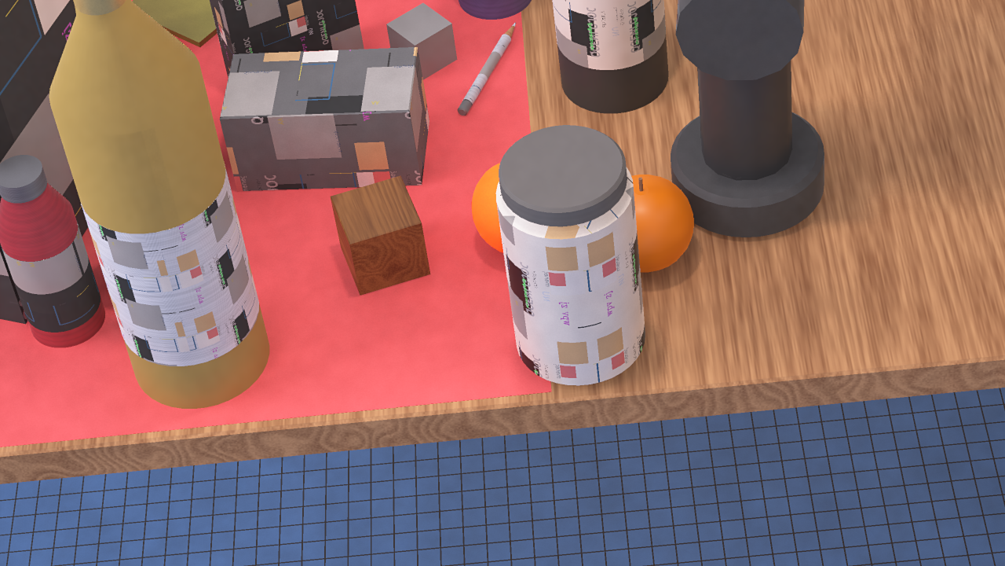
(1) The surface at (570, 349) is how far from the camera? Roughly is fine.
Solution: 144 centimeters
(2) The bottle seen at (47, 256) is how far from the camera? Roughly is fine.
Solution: 148 centimeters
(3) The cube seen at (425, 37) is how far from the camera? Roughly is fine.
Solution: 167 centimeters
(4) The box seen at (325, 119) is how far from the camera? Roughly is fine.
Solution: 157 centimeters
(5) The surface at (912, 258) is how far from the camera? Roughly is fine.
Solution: 152 centimeters
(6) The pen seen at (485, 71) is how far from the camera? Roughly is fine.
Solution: 167 centimeters
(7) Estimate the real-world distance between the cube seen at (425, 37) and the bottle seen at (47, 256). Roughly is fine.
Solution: 34 centimeters
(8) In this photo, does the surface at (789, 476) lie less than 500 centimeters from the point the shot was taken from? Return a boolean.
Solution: true
